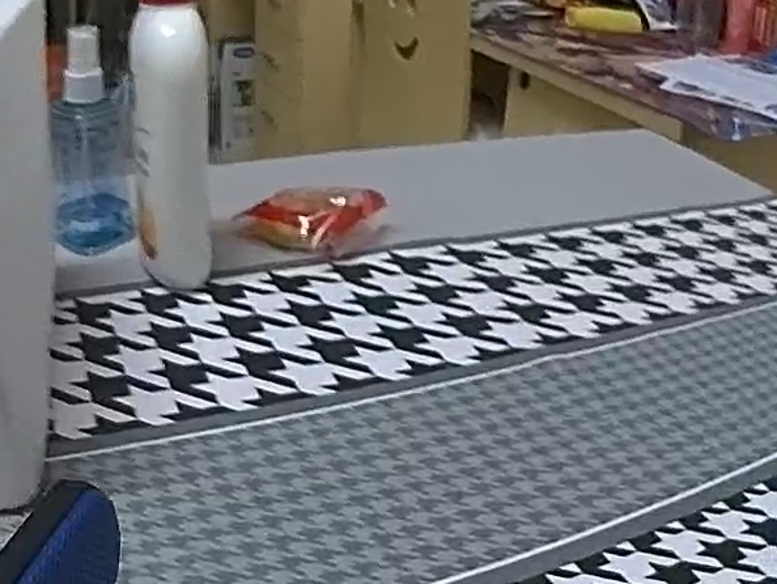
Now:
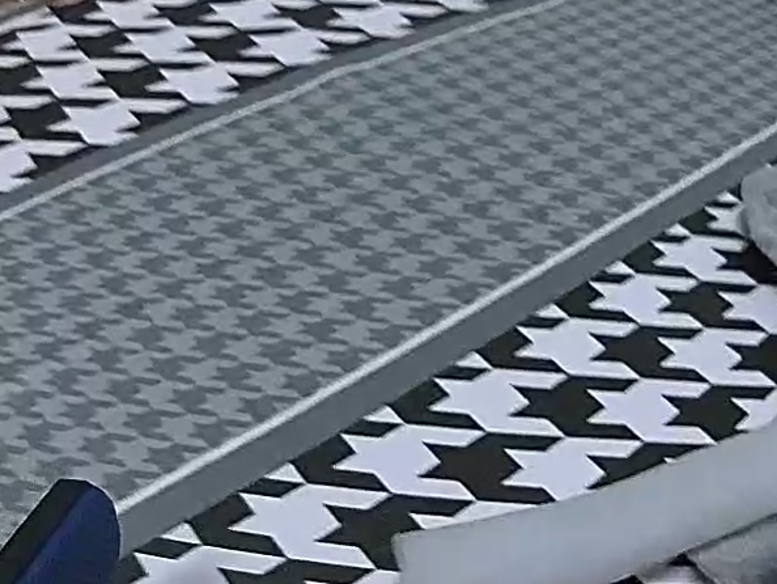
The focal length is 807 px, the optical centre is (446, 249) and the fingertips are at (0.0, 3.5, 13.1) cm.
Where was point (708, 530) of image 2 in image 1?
out of view
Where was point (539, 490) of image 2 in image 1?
out of view
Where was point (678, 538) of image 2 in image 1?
out of view
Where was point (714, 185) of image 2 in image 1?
out of view
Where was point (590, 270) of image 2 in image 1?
[702, 504]
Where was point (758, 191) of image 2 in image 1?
out of view
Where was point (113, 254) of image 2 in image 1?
[400, 451]
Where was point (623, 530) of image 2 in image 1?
out of view
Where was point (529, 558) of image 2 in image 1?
out of view
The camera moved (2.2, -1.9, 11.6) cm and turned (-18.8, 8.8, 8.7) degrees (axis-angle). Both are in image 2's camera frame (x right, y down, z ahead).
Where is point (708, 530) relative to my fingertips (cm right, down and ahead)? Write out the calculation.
Match in image 1: out of view, so can't triangulate
Depth ≈ 13.3 cm
Right of the camera ≈ 4.7 cm
Down from the camera ≈ 5.0 cm
Offset = (right, down, depth) - fingertips = (4.7, 5.0, 13.3) - (0.0, 3.5, 13.1) = (4.7, 1.5, 0.2) cm
Is that point where the fingertips would close? maybe
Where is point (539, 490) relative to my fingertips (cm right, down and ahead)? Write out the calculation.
Match in image 1: out of view, so can't triangulate
Depth ≈ 14.6 cm
Right of the camera ≈ 1.8 cm
Down from the camera ≈ 4.5 cm
Offset = (right, down, depth) - fingertips = (1.8, 4.5, 14.6) - (0.0, 3.5, 13.1) = (1.8, 1.0, 1.5) cm
Is that point where the fingertips would close? maybe
